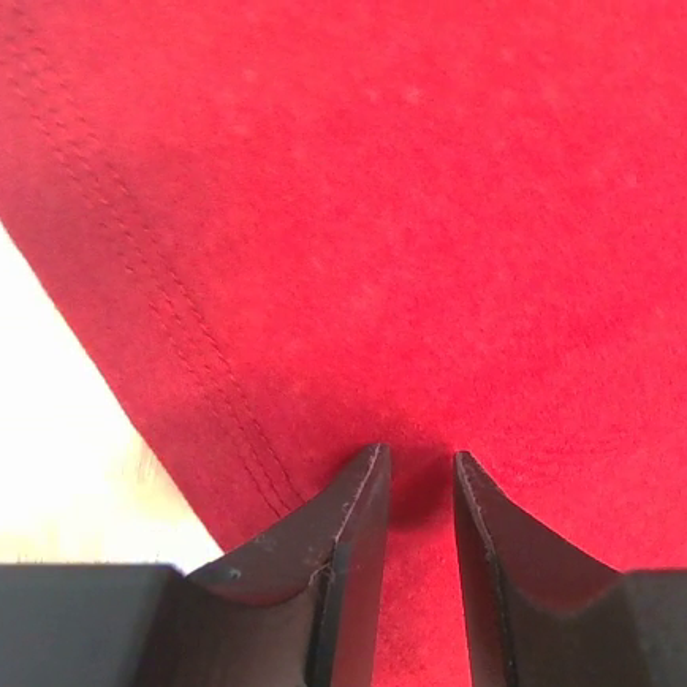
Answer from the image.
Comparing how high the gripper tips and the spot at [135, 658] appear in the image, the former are higher.
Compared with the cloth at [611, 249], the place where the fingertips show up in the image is lower.
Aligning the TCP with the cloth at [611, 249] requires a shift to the right.
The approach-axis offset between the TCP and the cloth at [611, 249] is 3.5 centimeters.
